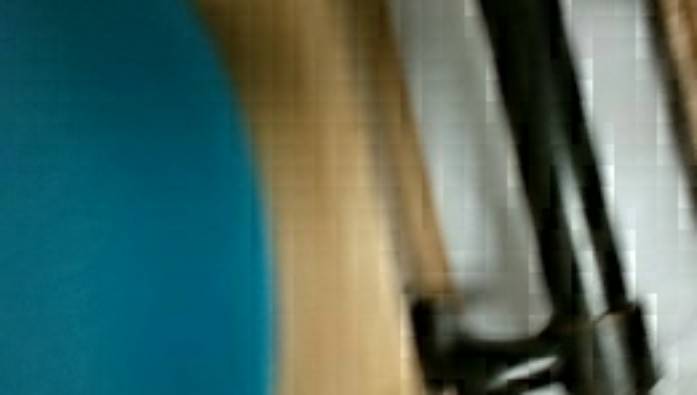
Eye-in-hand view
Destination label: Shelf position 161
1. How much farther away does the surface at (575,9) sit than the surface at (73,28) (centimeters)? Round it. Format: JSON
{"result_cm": 12}
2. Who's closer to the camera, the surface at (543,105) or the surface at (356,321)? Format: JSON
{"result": "surface at (356,321)"}
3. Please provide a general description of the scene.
The image is a blurred close-up in which a large blue shape with a curved edge fills the left side, beside a tan, wood-coloured surface. On the right, glossy black bar-like parts stand out against a pale grey background. The blur makes it difficult to identify the objects with certainty.
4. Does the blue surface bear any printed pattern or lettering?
No, the blue surface appears plain, with no visible print or lettering.
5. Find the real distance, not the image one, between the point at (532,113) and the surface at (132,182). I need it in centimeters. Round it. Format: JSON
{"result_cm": 10}
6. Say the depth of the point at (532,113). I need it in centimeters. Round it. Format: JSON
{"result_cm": 20}
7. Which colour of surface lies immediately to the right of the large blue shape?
A tan, wood-coloured surface.
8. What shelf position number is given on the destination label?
Shelf position 161.
